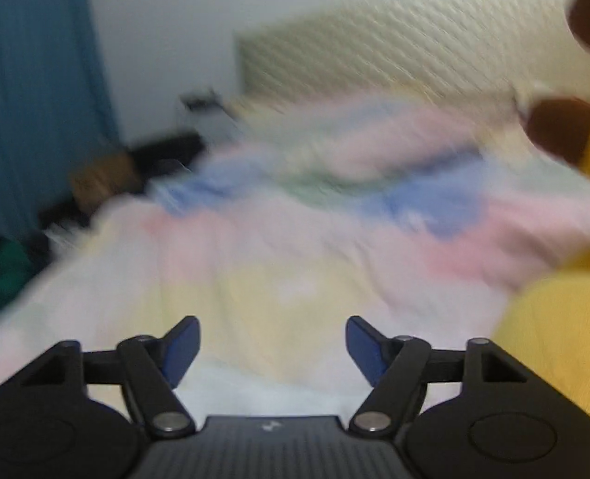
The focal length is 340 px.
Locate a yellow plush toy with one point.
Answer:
(568, 324)

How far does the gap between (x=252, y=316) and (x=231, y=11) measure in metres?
1.401

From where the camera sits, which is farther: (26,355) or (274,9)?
(274,9)

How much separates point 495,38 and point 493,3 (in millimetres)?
133

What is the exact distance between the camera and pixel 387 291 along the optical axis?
38.4 cm

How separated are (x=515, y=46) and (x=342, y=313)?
1114mm

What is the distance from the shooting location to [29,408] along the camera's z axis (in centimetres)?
4.7

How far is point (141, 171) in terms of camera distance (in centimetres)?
143.9

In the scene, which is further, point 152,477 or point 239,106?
point 239,106

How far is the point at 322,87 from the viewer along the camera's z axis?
1.205 metres

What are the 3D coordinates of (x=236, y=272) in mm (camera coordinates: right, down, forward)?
(-79, 45, 464)

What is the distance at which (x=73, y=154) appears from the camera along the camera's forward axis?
4.542 ft

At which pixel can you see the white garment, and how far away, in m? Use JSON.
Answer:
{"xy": [267, 394], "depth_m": 0.283}

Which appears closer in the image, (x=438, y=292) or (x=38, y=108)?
(x=438, y=292)

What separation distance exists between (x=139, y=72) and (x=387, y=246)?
1.678 m

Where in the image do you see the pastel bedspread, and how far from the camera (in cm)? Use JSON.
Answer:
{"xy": [314, 241], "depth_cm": 50.5}

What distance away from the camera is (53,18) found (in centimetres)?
116.4

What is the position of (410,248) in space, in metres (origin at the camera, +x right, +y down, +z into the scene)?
(0.155, 0.012, 0.445)

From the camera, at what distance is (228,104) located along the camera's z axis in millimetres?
1427

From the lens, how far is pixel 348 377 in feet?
0.943
